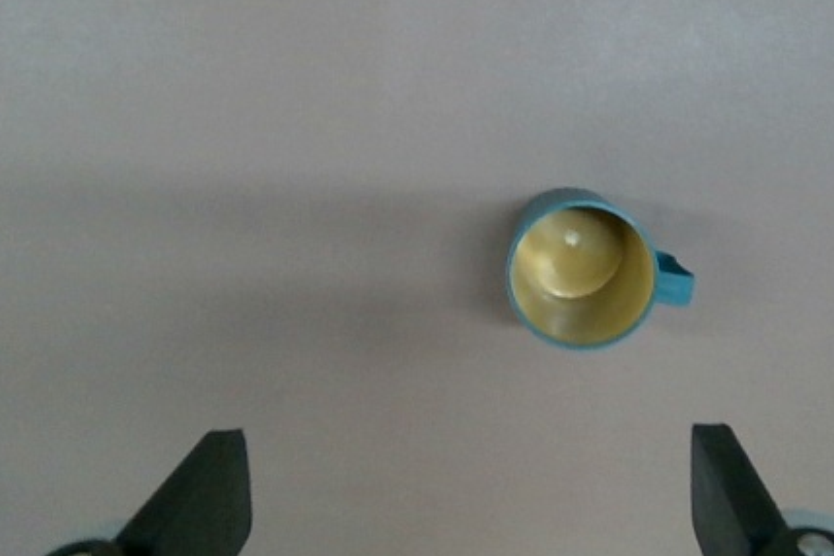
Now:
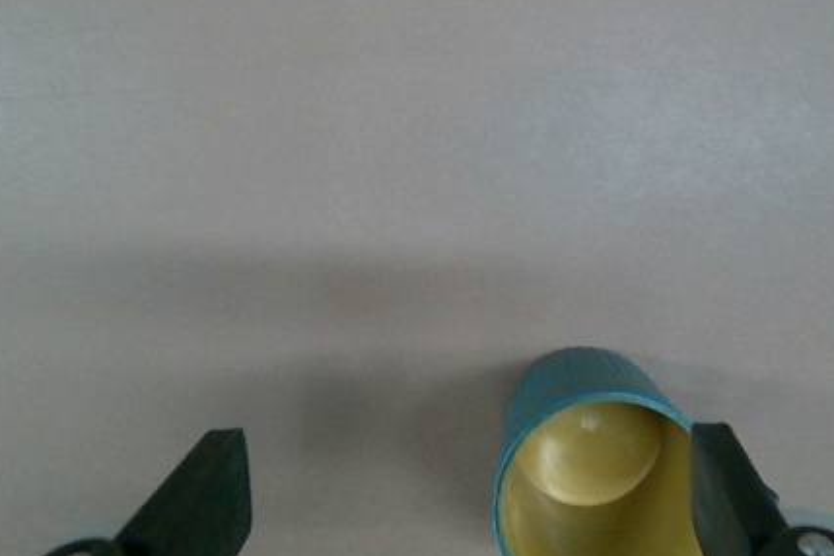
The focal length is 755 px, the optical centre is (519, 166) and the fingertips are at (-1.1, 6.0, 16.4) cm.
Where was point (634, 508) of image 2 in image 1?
[604, 295]
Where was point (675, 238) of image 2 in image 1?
[636, 110]
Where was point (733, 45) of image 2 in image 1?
out of view
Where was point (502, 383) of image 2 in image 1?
[509, 214]
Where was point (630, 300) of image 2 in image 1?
[601, 155]
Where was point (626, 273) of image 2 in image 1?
[599, 135]
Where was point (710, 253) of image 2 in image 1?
[661, 121]
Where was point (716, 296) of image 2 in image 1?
[664, 152]
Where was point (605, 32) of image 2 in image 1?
out of view
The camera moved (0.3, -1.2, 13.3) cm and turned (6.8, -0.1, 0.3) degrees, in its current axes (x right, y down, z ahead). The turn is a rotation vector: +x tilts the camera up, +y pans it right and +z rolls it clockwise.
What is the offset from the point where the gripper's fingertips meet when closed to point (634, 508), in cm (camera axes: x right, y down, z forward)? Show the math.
In image 1: (604, 295)
Lens distortion: small
With the camera's turn undone = (604, 295) rotated by (-6.8, 0.1, -0.3) degrees = (609, 389)
Shift in y = 389 - 508 = -119 px
Pixels from centre = 389 - 166 = 223 px
Depth = (focal length × move down - pixels from centre × move ahead) / shift = (755 × (-1.2) - 223 × 13.3) / (-119) = (-906 - 2965.9) / (-119) = -3871.9 / (-119) = 32.5 cm
Right of the camera = (x - centre x) × depth / focal length = (634 - 519) × 32.5 / 755 = 5.0 cm
Down from the camera = (y - centre y) × depth / focal length = (508 - 166) × 32.5 / 755 = 14.7 cm
From the fingertips = (right, down, depth) - fingertips = (5.0, 14.7, 32.5) - (-1.1, 6.0, 16.4) = (6.1, 8.7, 16.1) cm
Between the fingers? no
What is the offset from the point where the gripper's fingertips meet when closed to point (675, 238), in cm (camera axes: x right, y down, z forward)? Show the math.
In image 1: (636, 110)
Lens distortion: small
With the camera's turn undone = (636, 110) rotated by (-6.8, 0.1, -0.3) degrees = (637, 199)
Shift in y = 199 - 238 = -39 px
Pixels from centre = 199 - 166 = 33 px
Depth = (focal length × move down - pixels from centre × move ahead) / shift = (755 × (-1.2) - 33 × 13.3) / (-39) = (-906 - 438.9) / (-39) = -1344.9 / (-39) = 34.5 cm
Right of the camera = (x - centre x) × depth / focal length = (675 - 519) × 34.5 / 755 = 7.1 cm
Down from the camera = (y - centre y) × depth / focal length = (238 - 166) × 34.5 / 755 = 3.3 cm
From the fingertips = (right, down, depth) - fingertips = (7.1, 3.3, 34.5) - (-1.1, 6.0, 16.4) = (8.2, -2.7, 18.1) cm
Between the fingers? no
